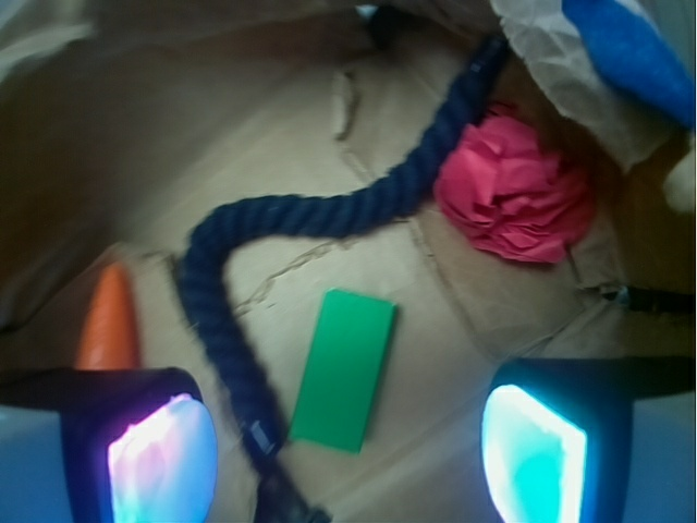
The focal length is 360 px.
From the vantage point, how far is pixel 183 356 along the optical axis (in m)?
0.165

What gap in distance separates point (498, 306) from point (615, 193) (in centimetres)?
6.0

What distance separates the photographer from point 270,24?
0.144 m

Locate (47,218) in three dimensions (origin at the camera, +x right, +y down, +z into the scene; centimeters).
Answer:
(-13.2, -2.2, 15.9)

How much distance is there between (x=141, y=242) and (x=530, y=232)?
176 millimetres

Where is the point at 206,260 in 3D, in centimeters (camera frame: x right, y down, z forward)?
(-5.5, -0.2, 15.6)

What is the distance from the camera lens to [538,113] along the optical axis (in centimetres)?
11.5

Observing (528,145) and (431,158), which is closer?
(528,145)

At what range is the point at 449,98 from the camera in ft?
0.427

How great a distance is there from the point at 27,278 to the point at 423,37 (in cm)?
22.1

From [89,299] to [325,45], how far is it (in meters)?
0.170

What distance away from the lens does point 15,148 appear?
12.8 centimetres

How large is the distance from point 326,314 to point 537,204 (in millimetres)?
88

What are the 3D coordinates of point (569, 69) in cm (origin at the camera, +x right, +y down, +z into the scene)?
(4.8, -4.0, 6.8)

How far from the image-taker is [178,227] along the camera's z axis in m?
0.176

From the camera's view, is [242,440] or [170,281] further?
[170,281]

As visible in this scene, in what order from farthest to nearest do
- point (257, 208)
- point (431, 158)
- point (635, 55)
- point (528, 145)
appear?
point (257, 208)
point (431, 158)
point (528, 145)
point (635, 55)

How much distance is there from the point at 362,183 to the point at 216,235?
70 mm

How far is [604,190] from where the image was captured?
126mm

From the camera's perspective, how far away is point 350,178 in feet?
0.551

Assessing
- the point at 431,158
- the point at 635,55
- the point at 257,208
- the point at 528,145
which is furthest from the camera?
the point at 257,208

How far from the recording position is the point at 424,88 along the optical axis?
0.166 m

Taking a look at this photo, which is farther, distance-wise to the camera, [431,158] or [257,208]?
[257,208]
